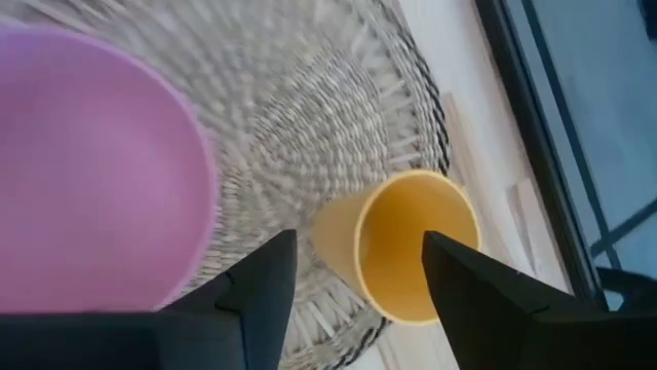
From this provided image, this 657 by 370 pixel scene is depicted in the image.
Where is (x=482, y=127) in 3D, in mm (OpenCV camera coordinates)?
(157, -59, 338)

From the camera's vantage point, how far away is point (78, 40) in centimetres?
15.2

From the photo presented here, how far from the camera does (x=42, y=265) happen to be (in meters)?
0.190

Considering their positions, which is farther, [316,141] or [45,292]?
[316,141]

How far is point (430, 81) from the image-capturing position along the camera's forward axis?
31.7cm

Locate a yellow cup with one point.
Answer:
(411,242)

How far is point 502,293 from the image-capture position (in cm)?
6.5

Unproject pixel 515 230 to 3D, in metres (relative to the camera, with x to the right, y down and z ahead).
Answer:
(0.195, 0.047, 0.345)

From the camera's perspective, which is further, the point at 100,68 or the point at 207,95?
the point at 207,95

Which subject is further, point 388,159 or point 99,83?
point 388,159

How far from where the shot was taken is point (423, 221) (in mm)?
230

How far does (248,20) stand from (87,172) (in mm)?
157

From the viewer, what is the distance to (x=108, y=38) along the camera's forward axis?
223 millimetres

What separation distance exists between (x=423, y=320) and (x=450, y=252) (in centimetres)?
10.3

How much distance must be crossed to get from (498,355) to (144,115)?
203mm

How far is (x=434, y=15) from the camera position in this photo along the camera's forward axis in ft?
1.067

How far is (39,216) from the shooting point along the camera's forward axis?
19.7cm

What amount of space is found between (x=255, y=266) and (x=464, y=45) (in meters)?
0.343
